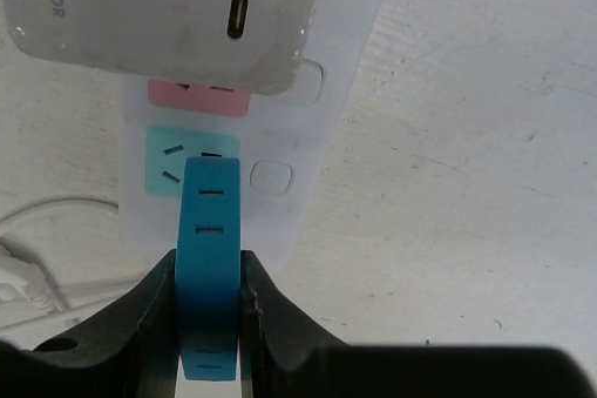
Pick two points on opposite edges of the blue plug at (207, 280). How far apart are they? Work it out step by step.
True size ≈ 6.8 cm
Opposite edges: (207, 154), (207, 380)
Apparent size = 380 − 154 = 226 px
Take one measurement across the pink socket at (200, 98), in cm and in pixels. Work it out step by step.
True size ≈ 3.4 cm
Opposite edges: (146, 90), (247, 106)
Apparent size = √((247 − 146)² + (106 − 90)²) = 102 px
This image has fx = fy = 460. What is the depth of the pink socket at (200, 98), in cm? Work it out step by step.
Distance from the camera = focal length × true size / apparent size = 460 × 3.4 / 102 = 15.3 cm
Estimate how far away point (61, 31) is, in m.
0.08
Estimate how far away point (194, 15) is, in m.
0.08
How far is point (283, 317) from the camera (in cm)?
9.1
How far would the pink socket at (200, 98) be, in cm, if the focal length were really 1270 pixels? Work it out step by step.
Distance from the camera = focal length × true size / apparent size = 1270 × 3.4 / 102 = 42.3 cm
